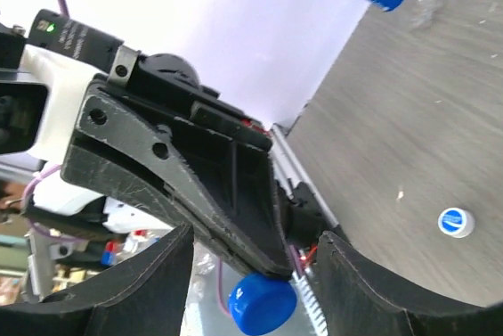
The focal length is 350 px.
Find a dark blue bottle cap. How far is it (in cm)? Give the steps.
Location: (262, 303)
Edges: (235, 320), (289, 284)
Apparent size = √((289 - 235)² + (320 - 284)²) = 65 px
Real size ≈ 2.7 cm
Depth = focal length · real size / apparent size = 350 · 2.7 / 65 = 14.5 cm
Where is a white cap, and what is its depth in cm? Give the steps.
Location: (456, 223)
Edges: (456, 208), (456, 237)
Apparent size = 237 - 208 = 29 px
Real size ≈ 3.1 cm
Depth = focal length · real size / apparent size = 350 · 3.1 / 29 = 37.4 cm
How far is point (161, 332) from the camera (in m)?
0.10
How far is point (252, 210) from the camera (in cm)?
17.5
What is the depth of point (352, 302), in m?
0.09
